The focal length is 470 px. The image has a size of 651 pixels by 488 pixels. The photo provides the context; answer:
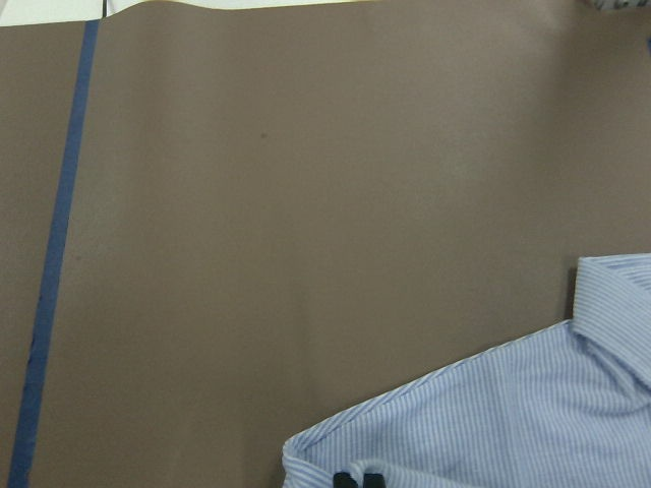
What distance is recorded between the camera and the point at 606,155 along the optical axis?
0.298 metres

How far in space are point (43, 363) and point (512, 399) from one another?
238mm

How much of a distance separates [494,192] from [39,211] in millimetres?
271

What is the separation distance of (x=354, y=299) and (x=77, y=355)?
0.146 meters

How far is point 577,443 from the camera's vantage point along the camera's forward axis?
8.80 inches

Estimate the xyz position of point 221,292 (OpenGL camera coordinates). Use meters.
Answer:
(-0.057, -0.025, -0.258)

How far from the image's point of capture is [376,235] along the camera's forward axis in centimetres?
27.3

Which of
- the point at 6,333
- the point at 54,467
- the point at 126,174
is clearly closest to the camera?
the point at 54,467

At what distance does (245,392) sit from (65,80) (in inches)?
9.69

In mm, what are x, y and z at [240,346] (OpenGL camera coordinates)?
(-44, -52, -246)

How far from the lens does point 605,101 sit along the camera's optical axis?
1.038ft

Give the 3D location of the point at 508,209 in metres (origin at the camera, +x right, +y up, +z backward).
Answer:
(0.108, 0.022, -0.281)

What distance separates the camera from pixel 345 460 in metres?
0.222

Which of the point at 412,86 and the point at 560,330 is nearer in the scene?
the point at 560,330

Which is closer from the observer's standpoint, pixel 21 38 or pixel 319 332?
pixel 319 332

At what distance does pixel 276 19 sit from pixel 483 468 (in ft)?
1.041

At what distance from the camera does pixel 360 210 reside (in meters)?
0.280

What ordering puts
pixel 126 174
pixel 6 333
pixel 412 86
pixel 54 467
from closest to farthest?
pixel 54 467 < pixel 6 333 < pixel 126 174 < pixel 412 86

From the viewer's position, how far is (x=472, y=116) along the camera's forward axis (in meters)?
0.310

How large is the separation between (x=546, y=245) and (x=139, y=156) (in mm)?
250

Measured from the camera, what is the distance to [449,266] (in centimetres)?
26.5

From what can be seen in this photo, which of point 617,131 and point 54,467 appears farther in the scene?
point 617,131

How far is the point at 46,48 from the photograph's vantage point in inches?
13.13
